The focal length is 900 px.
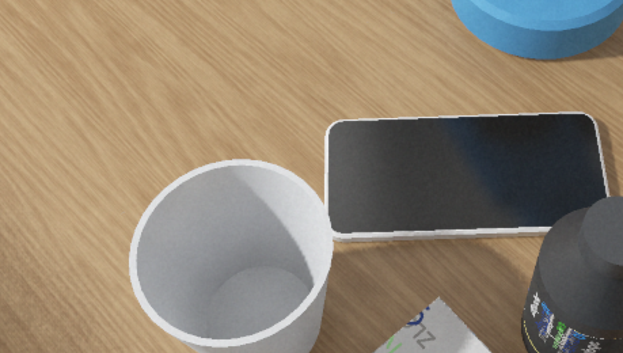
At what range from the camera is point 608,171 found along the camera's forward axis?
0.480 meters

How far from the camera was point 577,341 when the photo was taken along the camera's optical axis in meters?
0.379

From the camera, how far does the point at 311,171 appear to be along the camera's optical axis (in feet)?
1.639

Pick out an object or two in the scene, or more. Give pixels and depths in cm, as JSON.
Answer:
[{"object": "phone", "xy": [460, 175], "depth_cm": 47.9}, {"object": "cup", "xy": [236, 265], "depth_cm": 46.5}, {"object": "bottle", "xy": [596, 291], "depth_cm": 35.2}]

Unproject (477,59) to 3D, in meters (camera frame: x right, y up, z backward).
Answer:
(0.099, 0.070, -0.526)

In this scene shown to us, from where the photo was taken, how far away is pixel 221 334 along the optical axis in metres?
0.455

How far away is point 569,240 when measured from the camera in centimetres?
36.2

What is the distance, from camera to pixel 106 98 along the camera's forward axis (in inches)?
21.18

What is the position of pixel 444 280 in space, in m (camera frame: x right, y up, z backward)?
(0.069, -0.053, -0.460)

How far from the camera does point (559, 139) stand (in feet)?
1.588

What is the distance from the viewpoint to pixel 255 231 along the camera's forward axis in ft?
1.462
